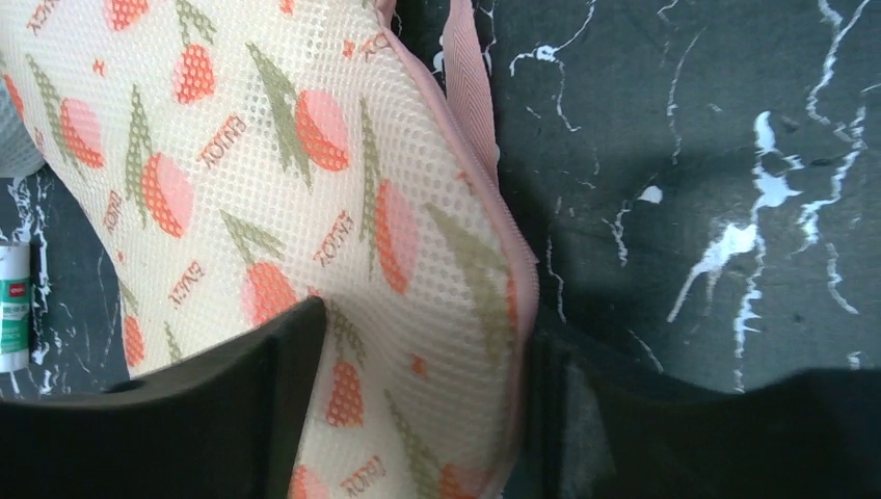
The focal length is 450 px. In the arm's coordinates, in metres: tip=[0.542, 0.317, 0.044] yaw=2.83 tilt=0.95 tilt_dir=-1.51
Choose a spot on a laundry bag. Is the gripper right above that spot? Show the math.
Laundry bag: at (270, 160)
Spot straight below the gripper: (416, 306)
Offset right in the image: about -0.039 m
Offset up in the image: about 0.047 m
Image right, in the arm's axes = (cos(yaw), sin(yaw)) = (cos(2.83), sin(2.83)) = (-0.952, 0.307)
Image up, in the arm's axes = (-sin(yaw), cos(yaw)) = (-0.307, -0.952)
Move = offset right * image right + offset up * image up = -0.039 * (-0.952, 0.307) + 0.047 * (-0.307, -0.952) = (0.023, -0.057) m
Target = tip + move = (0.542, 0.317) + (0.023, -0.057) = (0.565, 0.260) m
Distance to move = sqrt(0.023^2 + (-0.057)^2) = 0.061 m
Lined up (within 0.02 m)? 0.061 >= 0.02, so no
